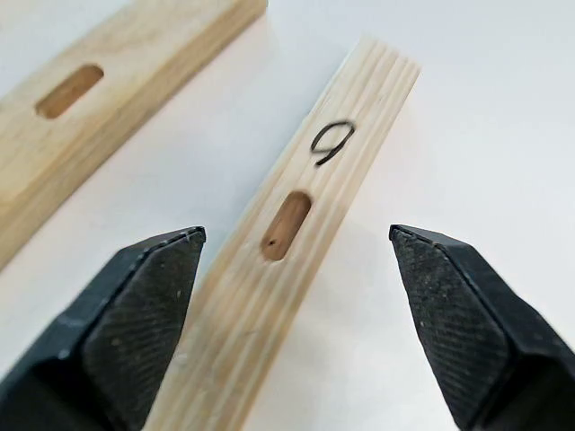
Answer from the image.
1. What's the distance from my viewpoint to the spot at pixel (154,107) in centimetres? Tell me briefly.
It's about 13.6 centimeters away.
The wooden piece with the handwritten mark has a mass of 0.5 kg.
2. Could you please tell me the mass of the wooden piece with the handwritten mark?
The mass of that wooden piece is given as 0.5 kg.
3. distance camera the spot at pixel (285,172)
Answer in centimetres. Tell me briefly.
It's 12.1 centimeters away.
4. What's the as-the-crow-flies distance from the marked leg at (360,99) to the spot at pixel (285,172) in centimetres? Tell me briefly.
My estimate is 5.8 centimeters.
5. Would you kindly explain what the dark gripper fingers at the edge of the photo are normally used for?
They are normally used for grasping and holding objects.
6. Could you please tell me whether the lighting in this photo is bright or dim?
The lighting is bright, with the pale surface looking almost white.
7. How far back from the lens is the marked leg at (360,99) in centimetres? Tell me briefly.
13.9 centimeters or so.
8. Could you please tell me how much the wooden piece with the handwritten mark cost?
I'm sorry, but the photo can't tell me how much that wooden piece cost.
